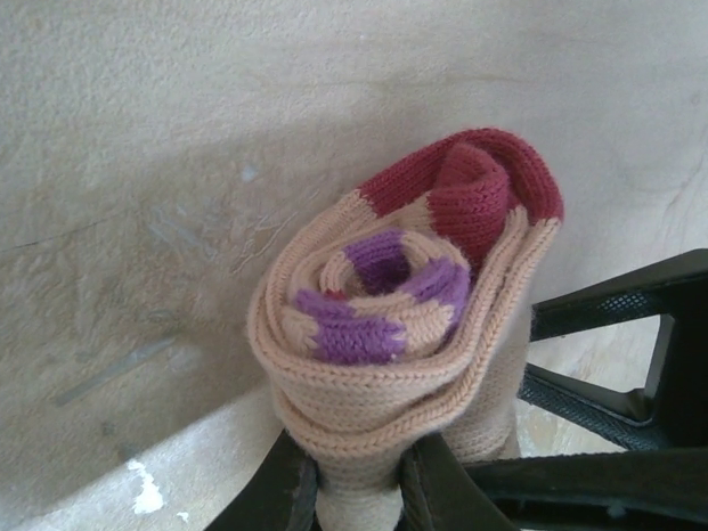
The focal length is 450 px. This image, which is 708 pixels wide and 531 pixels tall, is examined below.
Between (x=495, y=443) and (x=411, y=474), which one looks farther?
(x=495, y=443)

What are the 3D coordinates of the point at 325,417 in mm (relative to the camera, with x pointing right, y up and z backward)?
(-4, -23, -67)

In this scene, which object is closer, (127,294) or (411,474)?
(411,474)

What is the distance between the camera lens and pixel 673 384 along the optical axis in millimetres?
109

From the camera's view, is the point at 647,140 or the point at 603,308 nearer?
the point at 603,308

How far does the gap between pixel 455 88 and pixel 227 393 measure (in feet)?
0.327

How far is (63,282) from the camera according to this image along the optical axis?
0.264 feet

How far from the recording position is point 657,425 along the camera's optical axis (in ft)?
0.367

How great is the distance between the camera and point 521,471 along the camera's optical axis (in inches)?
3.33

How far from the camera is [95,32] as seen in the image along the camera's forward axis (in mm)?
75

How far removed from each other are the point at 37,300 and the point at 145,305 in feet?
0.060

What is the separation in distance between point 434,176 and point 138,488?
95 millimetres

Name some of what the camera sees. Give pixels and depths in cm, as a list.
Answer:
- beige sock (382, 332): 6.5 cm

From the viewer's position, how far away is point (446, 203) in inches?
3.44

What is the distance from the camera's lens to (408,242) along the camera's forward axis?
83mm

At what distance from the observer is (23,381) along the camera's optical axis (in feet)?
0.263

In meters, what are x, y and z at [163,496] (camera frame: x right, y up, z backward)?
(-0.043, -0.052, -0.099)
